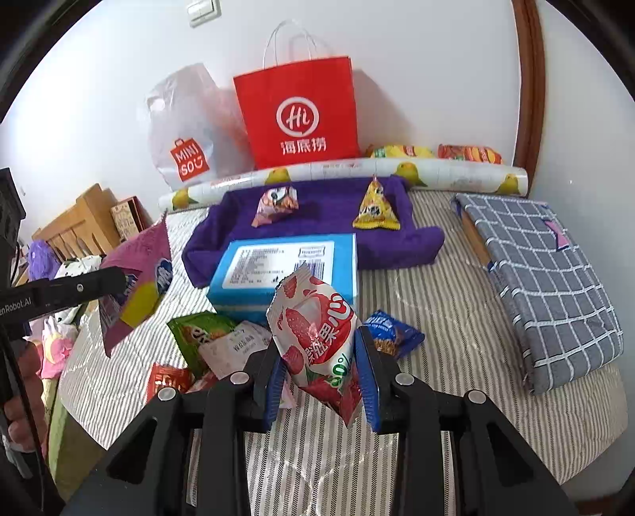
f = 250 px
Width-wise, the strawberry packet located at (312, 321) comes in at 32 millimetres.
The real-world distance between the strawberry packet located at (312, 321) and the blue box located at (250, 271) is approximately 165 millimetres.
The estimated depth of the strawberry packet located at (312, 321) from the camera is 99 millimetres.
The estimated depth of the blue box located at (250, 271) from the camera is 247 millimetres.
